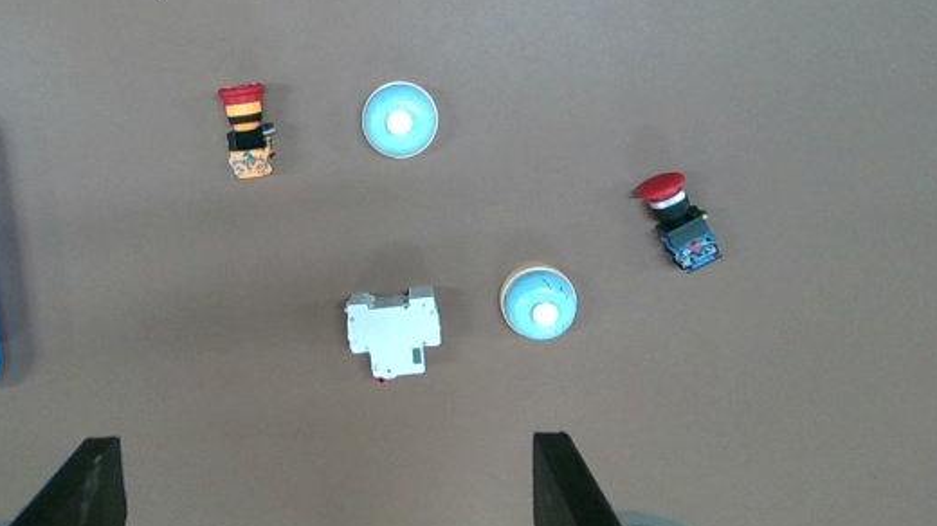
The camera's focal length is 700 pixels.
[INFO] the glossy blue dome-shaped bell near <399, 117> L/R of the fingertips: right
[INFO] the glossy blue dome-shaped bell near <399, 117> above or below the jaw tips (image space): above
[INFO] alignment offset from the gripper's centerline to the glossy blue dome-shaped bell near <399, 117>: right 1.4 inches; up 2.9 inches
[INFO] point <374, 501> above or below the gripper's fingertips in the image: below
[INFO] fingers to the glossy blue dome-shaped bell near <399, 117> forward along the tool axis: 15.8 inches
